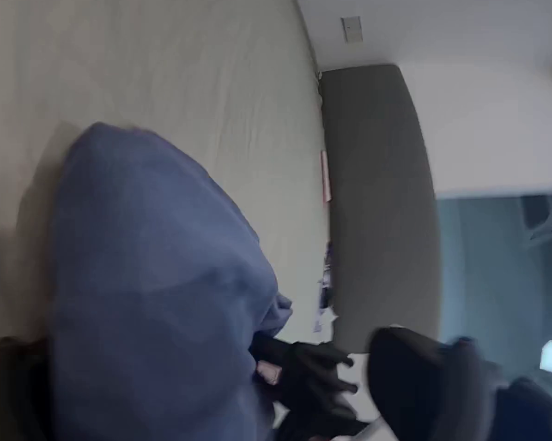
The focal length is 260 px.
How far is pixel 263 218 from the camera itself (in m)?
0.283

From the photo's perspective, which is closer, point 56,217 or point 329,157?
point 56,217

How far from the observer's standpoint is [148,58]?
0.113m

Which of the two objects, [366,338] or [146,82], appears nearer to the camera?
[146,82]

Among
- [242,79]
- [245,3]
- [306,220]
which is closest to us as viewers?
[242,79]

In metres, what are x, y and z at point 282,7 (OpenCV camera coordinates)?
(0.042, -0.609, 0.591)

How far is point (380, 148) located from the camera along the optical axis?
1.177 m

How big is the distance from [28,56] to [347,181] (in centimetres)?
121.1

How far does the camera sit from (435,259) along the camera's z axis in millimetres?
978

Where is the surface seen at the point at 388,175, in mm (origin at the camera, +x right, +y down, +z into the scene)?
(521, -201, 1132)

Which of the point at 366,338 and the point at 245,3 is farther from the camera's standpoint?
the point at 366,338

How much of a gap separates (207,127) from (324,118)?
1.268 metres

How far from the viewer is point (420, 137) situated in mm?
1132

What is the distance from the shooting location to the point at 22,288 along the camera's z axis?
0.055 meters

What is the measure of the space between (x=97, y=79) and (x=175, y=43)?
0.257 feet

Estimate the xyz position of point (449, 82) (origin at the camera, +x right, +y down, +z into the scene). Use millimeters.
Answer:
(1059, -785, 1210)

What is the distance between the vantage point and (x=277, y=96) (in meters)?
0.390

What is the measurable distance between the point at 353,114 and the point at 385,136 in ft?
0.695

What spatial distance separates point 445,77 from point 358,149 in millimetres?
809

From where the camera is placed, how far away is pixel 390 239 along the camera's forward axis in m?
1.058

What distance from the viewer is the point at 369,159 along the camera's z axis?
3.865ft

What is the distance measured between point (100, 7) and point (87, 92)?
0.163 feet

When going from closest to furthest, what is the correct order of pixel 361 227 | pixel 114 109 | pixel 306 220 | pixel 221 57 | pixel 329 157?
pixel 114 109 < pixel 221 57 < pixel 306 220 < pixel 361 227 < pixel 329 157
